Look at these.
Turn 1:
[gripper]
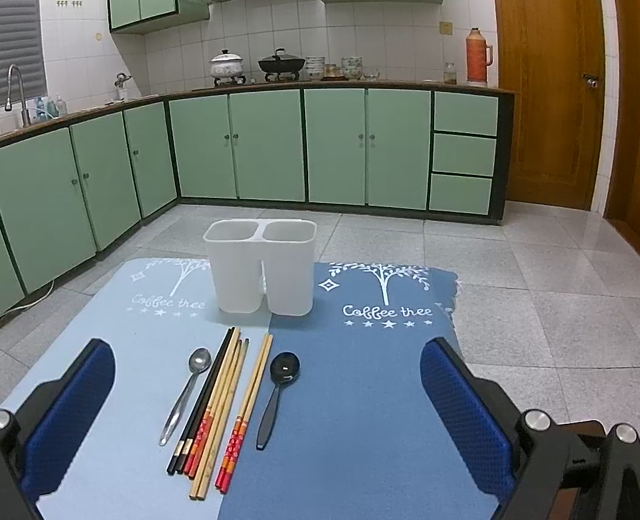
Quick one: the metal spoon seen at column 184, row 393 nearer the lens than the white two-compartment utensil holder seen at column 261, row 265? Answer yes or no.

yes

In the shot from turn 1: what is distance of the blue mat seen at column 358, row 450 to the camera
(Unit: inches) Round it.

13 inches

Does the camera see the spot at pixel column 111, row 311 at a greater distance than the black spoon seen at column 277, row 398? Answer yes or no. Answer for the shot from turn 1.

yes

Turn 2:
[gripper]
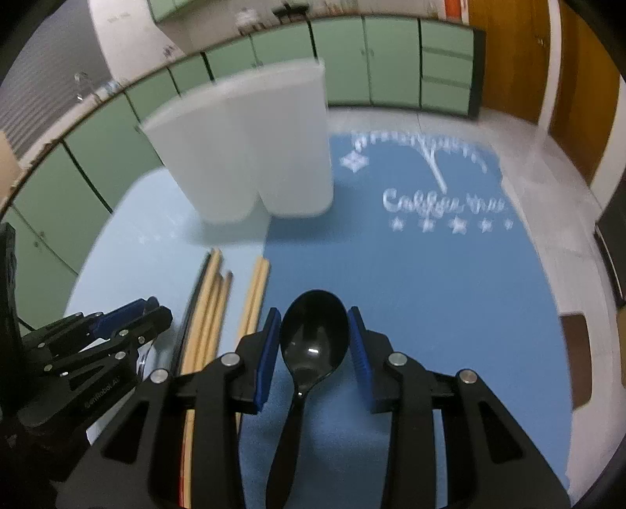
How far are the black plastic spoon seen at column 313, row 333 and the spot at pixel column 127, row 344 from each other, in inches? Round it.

4 inches

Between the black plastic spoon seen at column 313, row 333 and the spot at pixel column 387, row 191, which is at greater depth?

the spot at pixel column 387, row 191

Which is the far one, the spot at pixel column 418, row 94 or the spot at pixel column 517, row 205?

the spot at pixel column 418, row 94

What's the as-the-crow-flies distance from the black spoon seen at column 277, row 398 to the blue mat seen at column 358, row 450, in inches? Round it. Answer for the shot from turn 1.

4 inches

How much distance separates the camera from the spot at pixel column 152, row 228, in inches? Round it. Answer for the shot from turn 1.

83 inches

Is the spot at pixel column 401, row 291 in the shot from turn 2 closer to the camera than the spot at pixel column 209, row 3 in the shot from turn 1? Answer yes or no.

yes

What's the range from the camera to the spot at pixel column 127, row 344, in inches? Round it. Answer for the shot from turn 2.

4 inches

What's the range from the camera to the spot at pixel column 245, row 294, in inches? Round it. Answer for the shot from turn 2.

7 inches

